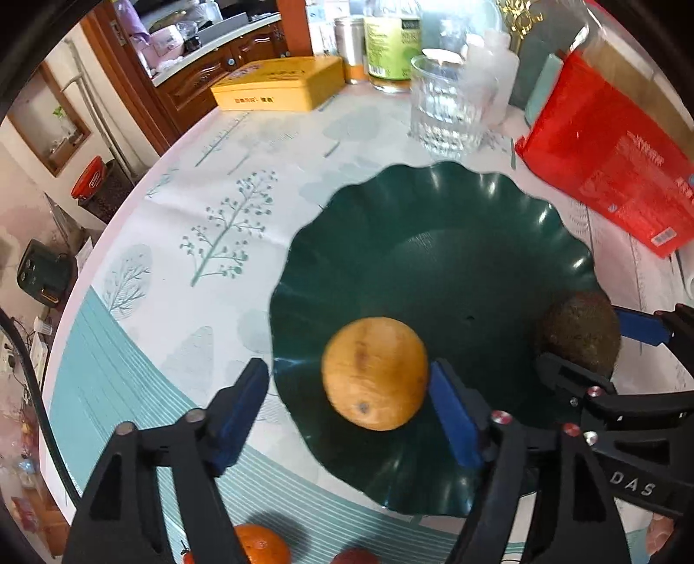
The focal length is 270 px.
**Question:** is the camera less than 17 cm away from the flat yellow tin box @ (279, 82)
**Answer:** No.

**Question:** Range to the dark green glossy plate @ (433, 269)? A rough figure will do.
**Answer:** 17 cm.

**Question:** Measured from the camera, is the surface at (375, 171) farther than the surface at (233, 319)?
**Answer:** Yes.

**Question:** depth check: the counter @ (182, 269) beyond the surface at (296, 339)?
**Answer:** Yes.

